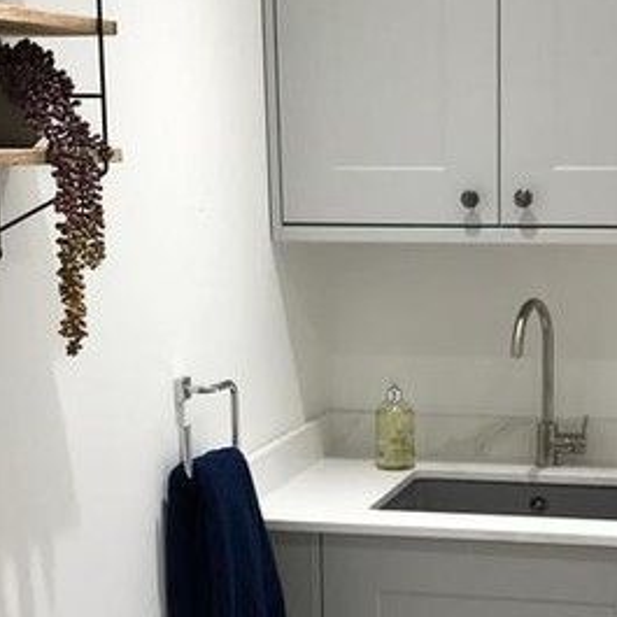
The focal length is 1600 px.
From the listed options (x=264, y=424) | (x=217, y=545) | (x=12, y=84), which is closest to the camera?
(x=12, y=84)

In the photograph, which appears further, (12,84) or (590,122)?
(590,122)

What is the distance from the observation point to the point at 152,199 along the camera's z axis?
8.54 ft

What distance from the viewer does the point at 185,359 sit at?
271 centimetres

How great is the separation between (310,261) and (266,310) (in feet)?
1.01

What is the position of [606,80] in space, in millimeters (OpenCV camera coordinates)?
(549, -420, 2962)

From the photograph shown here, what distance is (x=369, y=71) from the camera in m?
3.10

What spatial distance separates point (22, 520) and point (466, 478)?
1296mm

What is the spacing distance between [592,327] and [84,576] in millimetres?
1375

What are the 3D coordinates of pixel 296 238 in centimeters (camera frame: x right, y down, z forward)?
(-2, -14, 319)

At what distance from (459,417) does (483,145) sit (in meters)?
0.65

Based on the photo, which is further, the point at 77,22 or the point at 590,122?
the point at 590,122

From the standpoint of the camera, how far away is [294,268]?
3.32 m

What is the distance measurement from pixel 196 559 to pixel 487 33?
3.71 feet

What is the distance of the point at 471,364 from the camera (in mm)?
3398

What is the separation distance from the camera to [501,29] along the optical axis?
301 centimetres

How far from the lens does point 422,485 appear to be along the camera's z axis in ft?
10.7

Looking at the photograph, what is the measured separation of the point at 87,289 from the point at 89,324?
0.16 ft

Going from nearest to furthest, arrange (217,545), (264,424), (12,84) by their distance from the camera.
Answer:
(12,84)
(217,545)
(264,424)

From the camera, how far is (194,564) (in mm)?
2628

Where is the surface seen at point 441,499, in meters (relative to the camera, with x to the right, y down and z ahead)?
(0.27, 0.39, 3.28)

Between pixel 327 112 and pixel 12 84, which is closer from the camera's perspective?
pixel 12 84

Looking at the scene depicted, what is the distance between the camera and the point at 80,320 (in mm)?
2002
